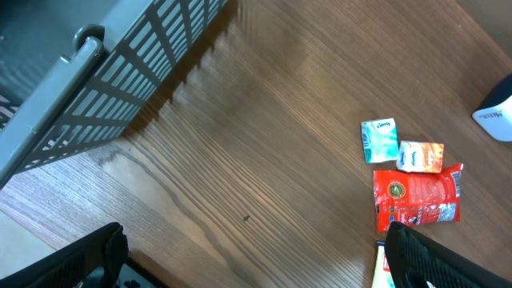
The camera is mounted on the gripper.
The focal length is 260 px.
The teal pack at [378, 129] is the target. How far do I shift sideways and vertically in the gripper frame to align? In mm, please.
Shift 205 millimetres right and 97 millimetres down.
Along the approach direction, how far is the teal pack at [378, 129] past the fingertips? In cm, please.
Something like 33.5 centimetres.
